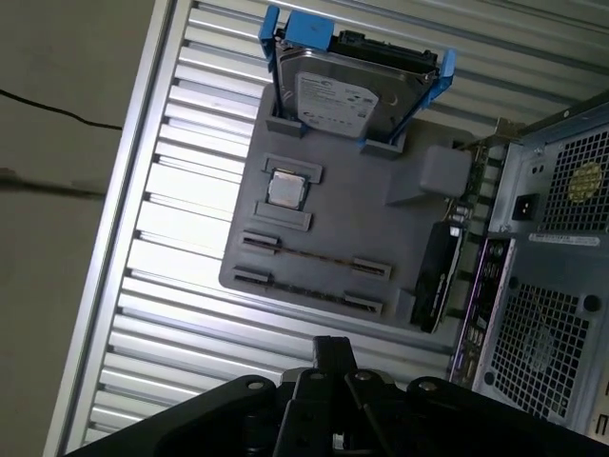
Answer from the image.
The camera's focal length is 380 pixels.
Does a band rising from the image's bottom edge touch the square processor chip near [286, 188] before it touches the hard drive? yes
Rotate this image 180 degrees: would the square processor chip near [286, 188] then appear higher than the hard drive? yes
